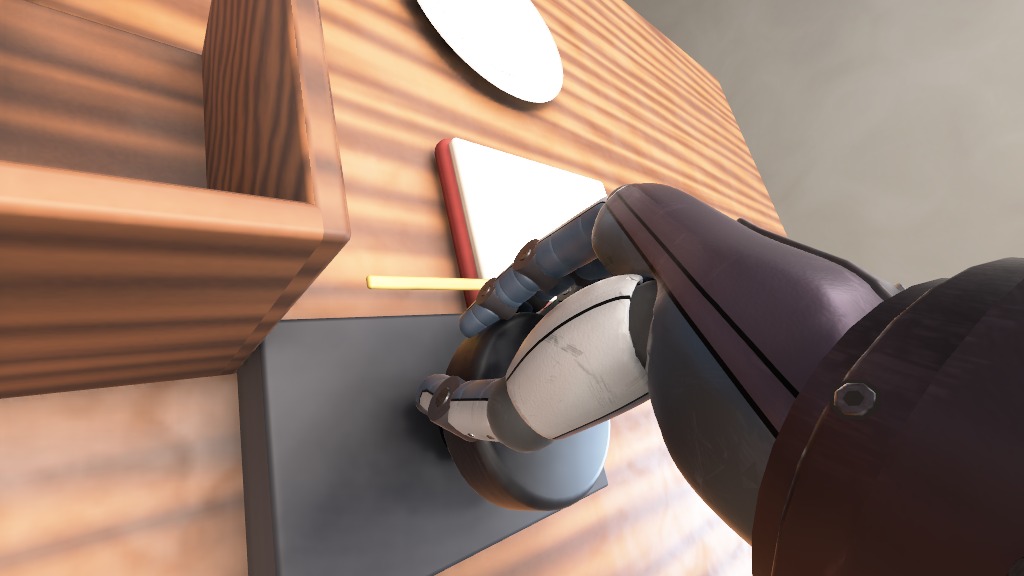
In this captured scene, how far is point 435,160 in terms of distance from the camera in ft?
0.965

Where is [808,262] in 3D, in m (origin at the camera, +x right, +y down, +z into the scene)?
(0.043, -0.004, 0.062)

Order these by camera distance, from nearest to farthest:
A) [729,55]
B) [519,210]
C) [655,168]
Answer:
[519,210] < [655,168] < [729,55]

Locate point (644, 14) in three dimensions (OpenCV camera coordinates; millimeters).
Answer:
(762, -1573, 2434)

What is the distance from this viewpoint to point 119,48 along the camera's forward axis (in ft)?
0.609

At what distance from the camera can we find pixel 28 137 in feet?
0.510

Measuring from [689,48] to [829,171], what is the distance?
3.222ft

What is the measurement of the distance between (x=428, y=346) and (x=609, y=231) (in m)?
0.111

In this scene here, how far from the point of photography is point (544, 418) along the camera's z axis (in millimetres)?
87

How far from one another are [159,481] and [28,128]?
13.8 cm

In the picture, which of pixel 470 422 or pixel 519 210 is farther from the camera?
pixel 519 210

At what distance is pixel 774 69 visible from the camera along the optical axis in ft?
6.363

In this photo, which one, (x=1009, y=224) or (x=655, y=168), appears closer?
(x=655, y=168)

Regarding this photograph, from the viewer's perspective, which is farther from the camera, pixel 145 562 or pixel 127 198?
pixel 145 562

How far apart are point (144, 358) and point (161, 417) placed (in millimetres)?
44

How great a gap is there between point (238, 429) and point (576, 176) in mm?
293

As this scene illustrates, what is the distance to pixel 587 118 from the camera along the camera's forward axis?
471mm

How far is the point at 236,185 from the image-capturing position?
0.450ft

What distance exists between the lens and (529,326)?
0.159 meters

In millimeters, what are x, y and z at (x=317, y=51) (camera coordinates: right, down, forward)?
(-44, -54, 96)

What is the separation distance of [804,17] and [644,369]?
98.01 inches

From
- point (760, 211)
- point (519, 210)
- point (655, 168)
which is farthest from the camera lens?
point (760, 211)

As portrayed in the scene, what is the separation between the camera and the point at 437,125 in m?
0.308
